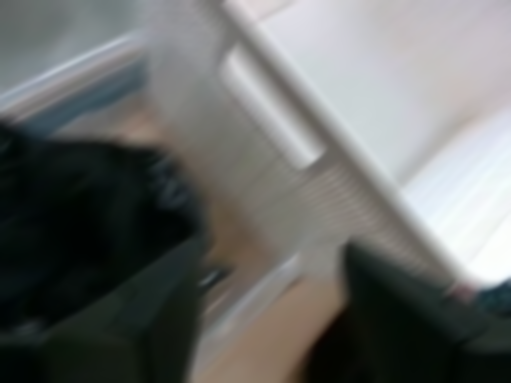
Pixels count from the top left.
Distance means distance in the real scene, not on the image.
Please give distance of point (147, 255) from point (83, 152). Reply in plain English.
The real-world distance between point (147, 255) and point (83, 152) is approximately 2.6 inches.

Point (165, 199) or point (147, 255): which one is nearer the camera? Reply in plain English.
Of point (165, 199) and point (147, 255), nearest the camera position is point (147, 255).

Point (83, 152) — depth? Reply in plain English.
Point (83, 152) appears at a camera distance of 7.8 inches.

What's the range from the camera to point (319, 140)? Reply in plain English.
Point (319, 140) lies at roughly 8.2 inches from the camera.

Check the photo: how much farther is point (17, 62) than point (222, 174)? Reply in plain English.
Point (17, 62) is more remote from the camera than point (222, 174) by 34.3 inches.

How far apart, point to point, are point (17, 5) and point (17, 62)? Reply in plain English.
As the crow flies, point (17, 5) to point (17, 62) is 9.0 inches.

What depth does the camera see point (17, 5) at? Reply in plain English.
Measured from the camera, point (17, 5) is 50.7 inches away.

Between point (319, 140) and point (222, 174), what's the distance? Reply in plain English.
The distance separating point (319, 140) and point (222, 174) is roughly 6.4 inches.

